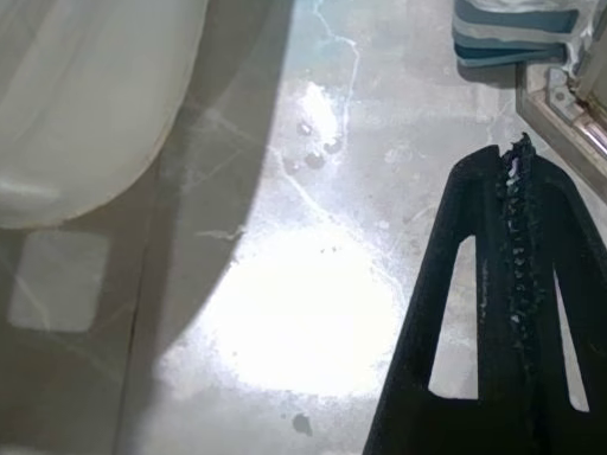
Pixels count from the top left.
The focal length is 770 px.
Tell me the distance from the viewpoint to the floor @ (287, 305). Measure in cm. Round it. About 69 cm.
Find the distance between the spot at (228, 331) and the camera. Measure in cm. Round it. About 69 cm.
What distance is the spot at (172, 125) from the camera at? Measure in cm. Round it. About 75 cm.
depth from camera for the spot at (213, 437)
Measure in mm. About 668 mm.
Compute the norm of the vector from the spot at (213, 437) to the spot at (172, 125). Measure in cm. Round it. About 29 cm.
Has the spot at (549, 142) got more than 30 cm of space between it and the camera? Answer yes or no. Yes.
